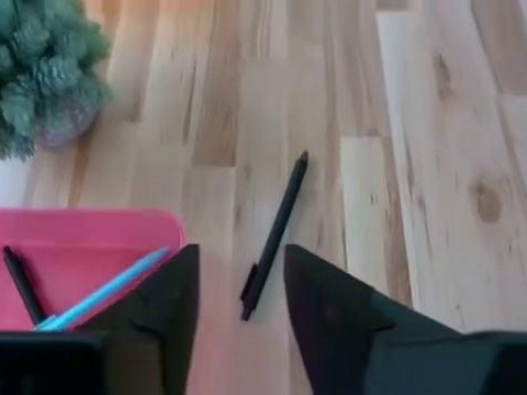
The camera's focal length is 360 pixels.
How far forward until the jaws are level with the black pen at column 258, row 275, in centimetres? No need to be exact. 14cm from the fingertips.
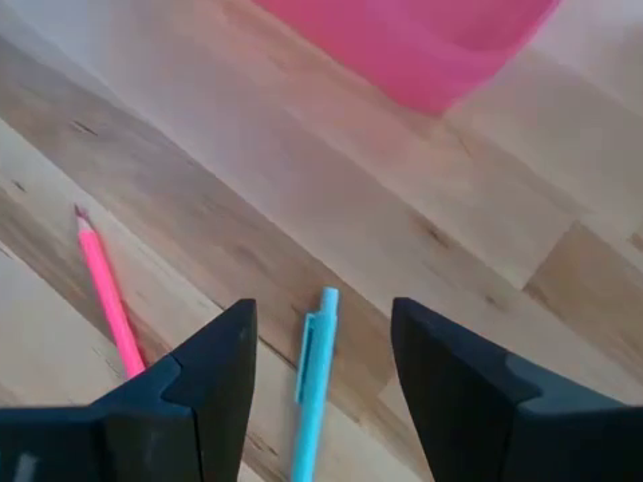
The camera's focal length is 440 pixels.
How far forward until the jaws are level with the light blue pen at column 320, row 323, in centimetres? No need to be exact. 6cm from the fingertips.
